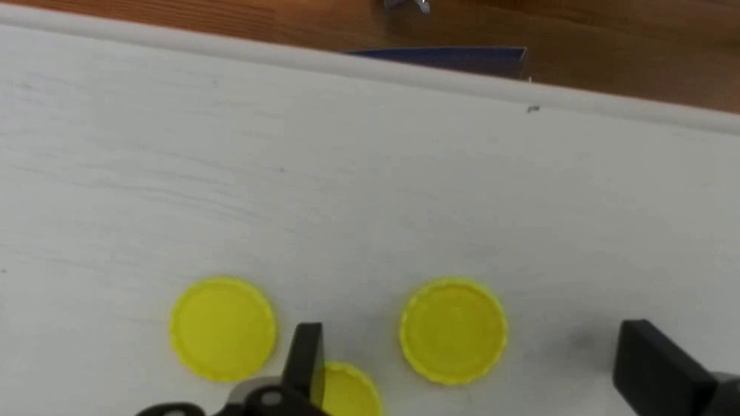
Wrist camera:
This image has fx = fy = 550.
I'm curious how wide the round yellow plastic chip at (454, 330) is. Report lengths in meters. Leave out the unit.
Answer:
0.032
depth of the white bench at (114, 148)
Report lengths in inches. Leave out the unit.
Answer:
6.3
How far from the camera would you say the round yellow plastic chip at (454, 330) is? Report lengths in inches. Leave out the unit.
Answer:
6.4
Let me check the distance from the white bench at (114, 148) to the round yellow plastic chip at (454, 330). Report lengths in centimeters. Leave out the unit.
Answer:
11.3
